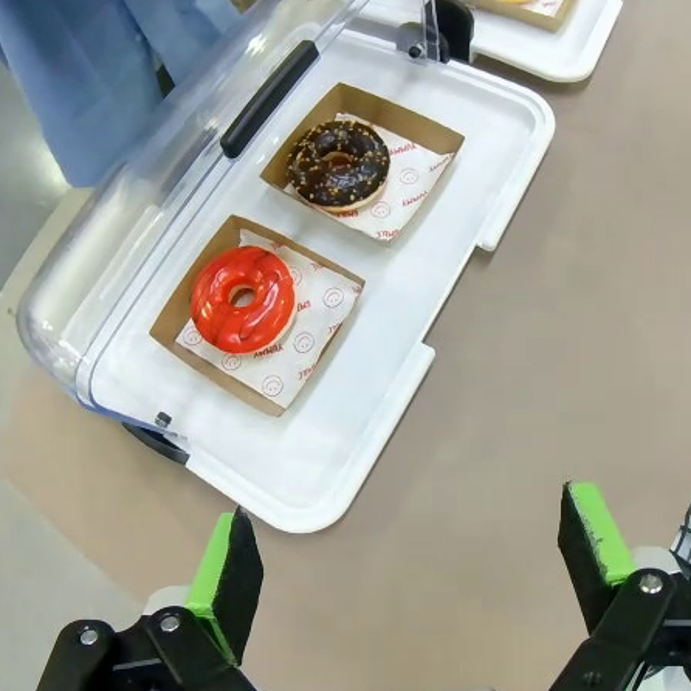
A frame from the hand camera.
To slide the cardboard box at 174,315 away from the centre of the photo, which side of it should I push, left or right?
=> Right
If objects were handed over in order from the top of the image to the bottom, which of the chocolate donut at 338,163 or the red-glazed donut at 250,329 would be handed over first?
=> The chocolate donut
